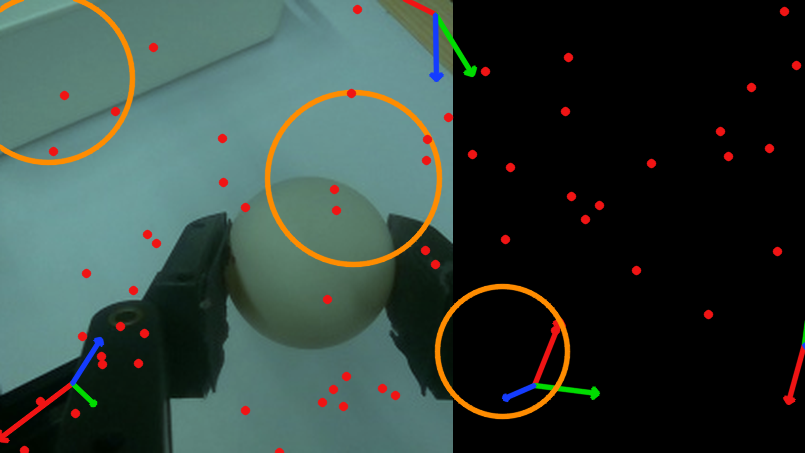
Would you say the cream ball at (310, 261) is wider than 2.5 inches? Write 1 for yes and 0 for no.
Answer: 0
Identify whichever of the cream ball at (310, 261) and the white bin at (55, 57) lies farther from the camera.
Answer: white bin
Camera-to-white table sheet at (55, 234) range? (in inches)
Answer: 10.2
